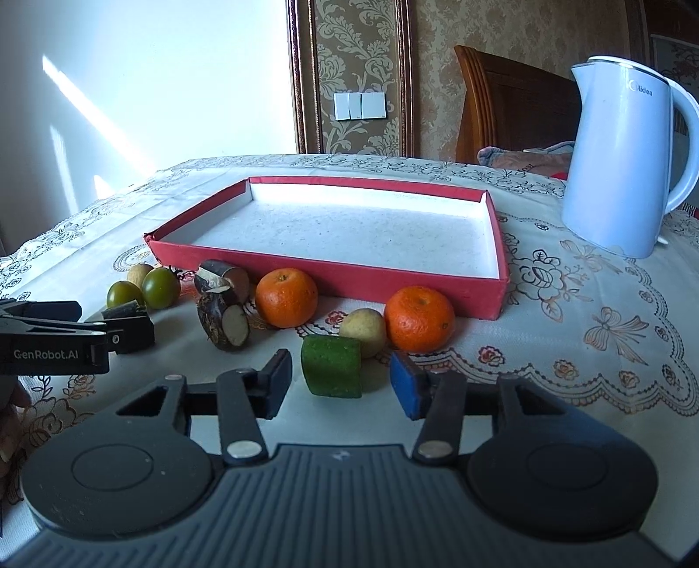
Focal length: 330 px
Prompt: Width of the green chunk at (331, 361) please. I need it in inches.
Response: 1.1 in

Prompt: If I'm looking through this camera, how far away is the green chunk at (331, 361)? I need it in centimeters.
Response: 15.4 cm

